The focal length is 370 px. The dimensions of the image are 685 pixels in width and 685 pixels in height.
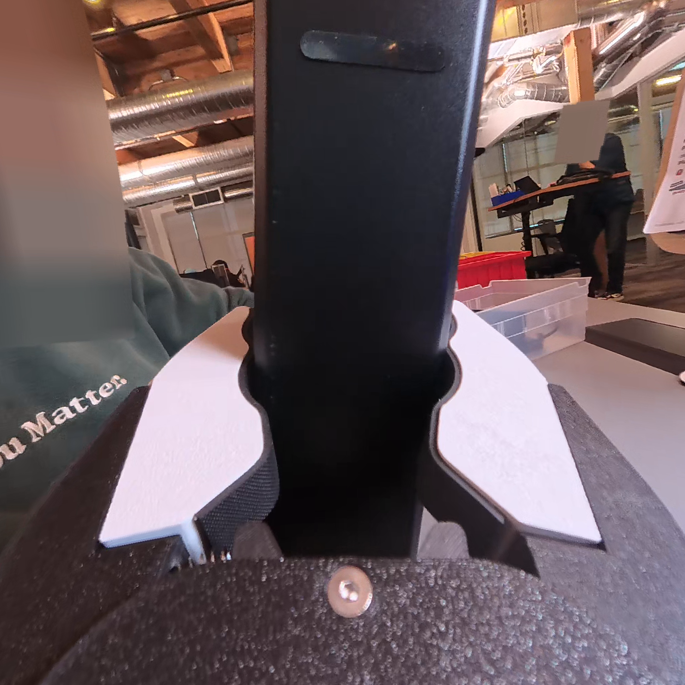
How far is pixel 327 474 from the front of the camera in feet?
0.332

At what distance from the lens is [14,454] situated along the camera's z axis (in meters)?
0.239

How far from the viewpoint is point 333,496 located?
0.104 m

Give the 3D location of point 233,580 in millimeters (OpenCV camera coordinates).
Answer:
(-15, 32, 52)

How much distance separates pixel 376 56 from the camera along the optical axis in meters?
0.070

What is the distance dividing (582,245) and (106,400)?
404.6 cm

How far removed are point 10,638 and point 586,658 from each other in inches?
2.84

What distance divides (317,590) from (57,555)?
0.041 m

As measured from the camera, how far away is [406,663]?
0.146 ft

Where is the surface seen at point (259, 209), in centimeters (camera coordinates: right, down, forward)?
(-1.8, -2.9, 8.0)

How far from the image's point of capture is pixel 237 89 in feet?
11.116

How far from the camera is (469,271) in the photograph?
3.316 ft

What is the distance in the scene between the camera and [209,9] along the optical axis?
8.495 feet

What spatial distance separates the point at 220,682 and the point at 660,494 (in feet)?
1.093

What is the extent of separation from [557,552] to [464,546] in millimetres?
14

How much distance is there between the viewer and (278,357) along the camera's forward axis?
0.090 metres

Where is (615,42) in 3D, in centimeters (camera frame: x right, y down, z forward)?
(267.5, -293.8, 348.0)
